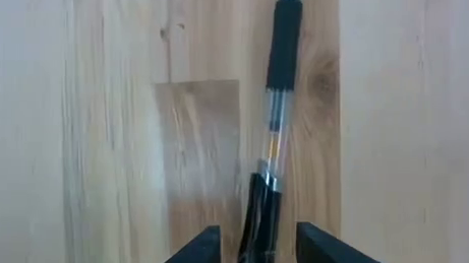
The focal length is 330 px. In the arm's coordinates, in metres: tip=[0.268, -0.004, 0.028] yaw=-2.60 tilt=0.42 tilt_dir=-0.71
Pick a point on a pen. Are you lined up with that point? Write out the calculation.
Pen: pixel (266, 185)
Going straight down, the gripper lands at: (260, 229)
Gap right in the image: about 0.002 m
Gap up in the image: about 0.020 m
Image right, in the arm's axes = (cos(yaw), sin(yaw)) = (cos(-2.60), sin(-2.60)) = (-0.857, -0.516)
Image up, in the arm's axes = (-sin(yaw), cos(yaw)) = (0.516, -0.857)
Move = gap right * image right + gap up * image up = 0.002 * (-0.857, -0.516) + 0.020 * (0.516, -0.857) = (0.009, -0.018) m
Target = tip + move = (0.268, -0.004) + (0.009, -0.018) = (0.277, -0.022) m
Length of the move = sqrt(0.009^2 + (-0.018)^2) = 0.02012 m
Lined up (within 0.02 m)? 0.02012 >= 0.02, so no
